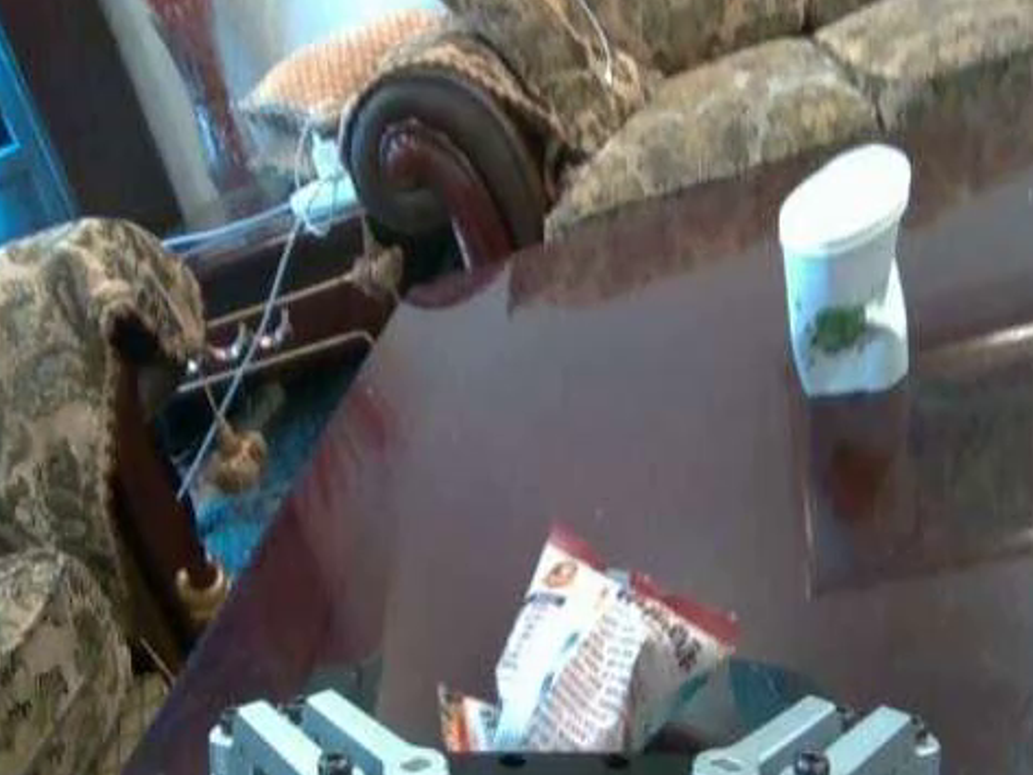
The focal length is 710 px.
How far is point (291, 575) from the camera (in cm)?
44.0
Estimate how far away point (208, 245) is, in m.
1.539
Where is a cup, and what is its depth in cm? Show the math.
Position in the image: (841, 219)
Edge pixels: (785, 269), (896, 269)
Size in pixels = 896 - 785 = 111 px
True size ≈ 5.2 cm
Depth = focal length * true size / size in pixels = 710 * 5.2 / 111 = 33.3 cm
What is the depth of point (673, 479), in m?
0.379
